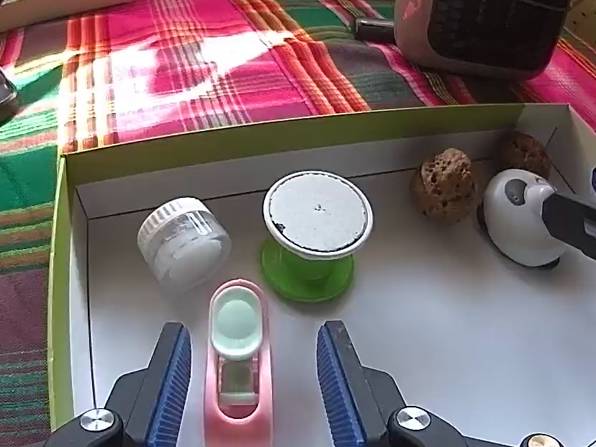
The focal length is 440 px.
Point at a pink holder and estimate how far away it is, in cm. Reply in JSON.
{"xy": [234, 429], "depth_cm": 10.3}
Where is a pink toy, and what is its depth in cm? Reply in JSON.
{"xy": [237, 377], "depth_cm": 11.1}
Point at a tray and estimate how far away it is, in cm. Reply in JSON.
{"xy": [509, 350], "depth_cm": 13.7}
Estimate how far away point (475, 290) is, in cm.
15.4
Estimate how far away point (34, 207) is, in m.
0.173
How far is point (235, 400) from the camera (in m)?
0.108
